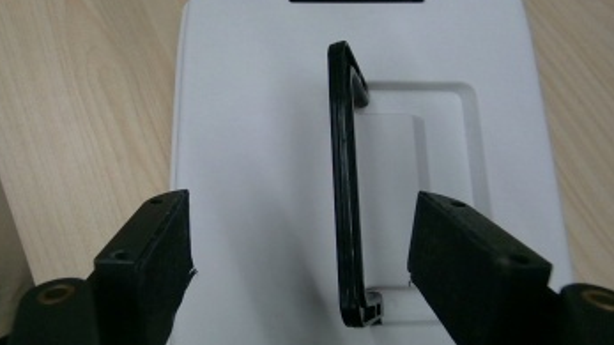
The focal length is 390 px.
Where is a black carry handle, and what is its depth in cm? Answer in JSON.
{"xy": [361, 303], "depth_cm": 13.2}
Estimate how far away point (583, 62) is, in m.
0.219
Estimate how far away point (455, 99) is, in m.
0.193
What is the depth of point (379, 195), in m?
0.177
